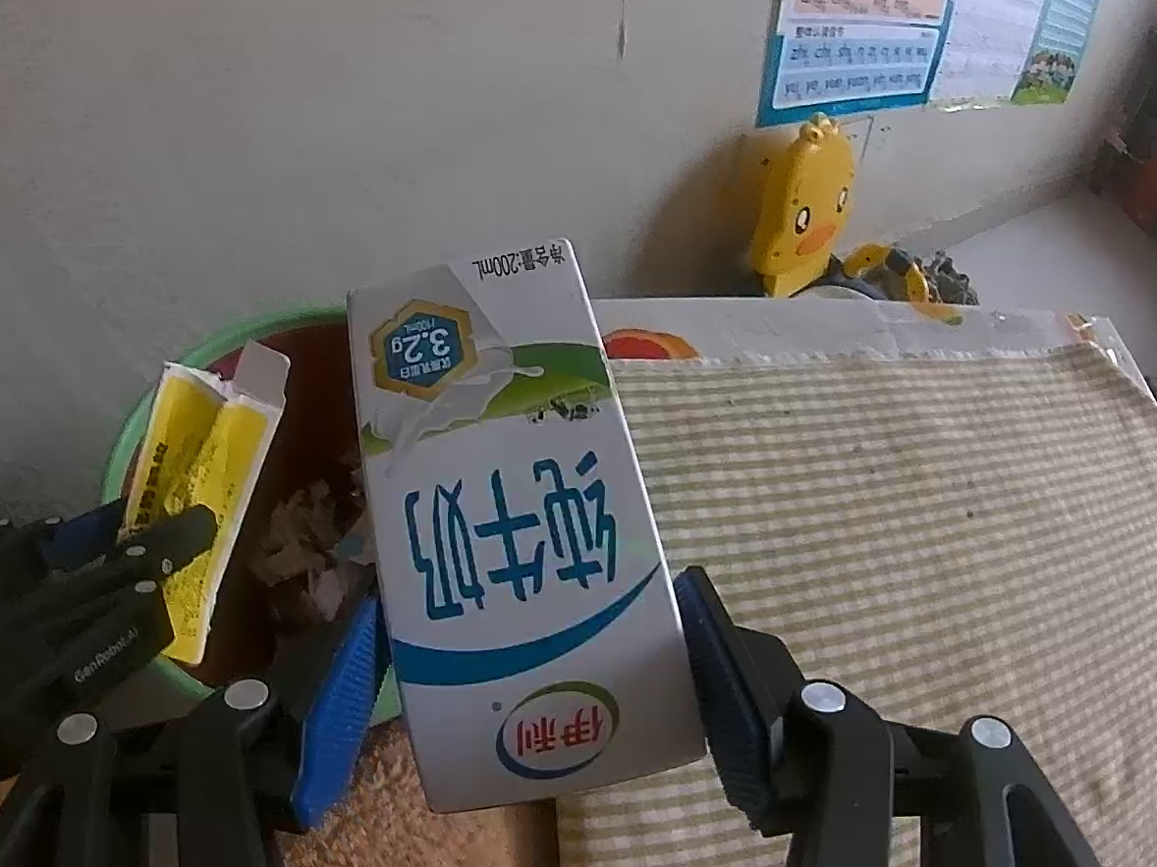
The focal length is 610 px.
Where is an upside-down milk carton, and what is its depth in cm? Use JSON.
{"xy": [516, 544], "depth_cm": 10.4}
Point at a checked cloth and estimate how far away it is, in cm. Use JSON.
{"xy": [909, 514], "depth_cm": 28.5}
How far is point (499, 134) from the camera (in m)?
0.492
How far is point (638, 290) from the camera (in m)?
0.752
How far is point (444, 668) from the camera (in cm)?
9.7
